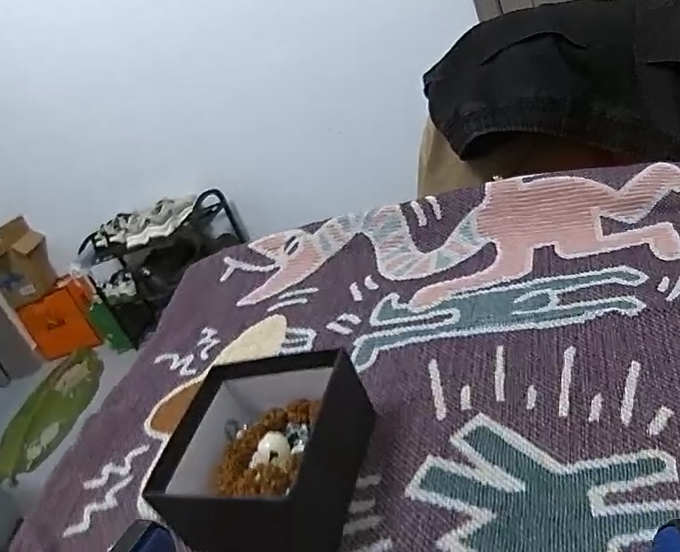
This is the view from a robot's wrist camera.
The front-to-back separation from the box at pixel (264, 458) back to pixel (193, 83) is 151.7 centimetres.
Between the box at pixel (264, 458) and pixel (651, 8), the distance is 70.7 centimetres.
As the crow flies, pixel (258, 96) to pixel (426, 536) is 175.4 centimetres.
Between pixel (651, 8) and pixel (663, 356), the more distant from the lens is pixel (651, 8).
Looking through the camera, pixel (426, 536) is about 27.2 centimetres away.
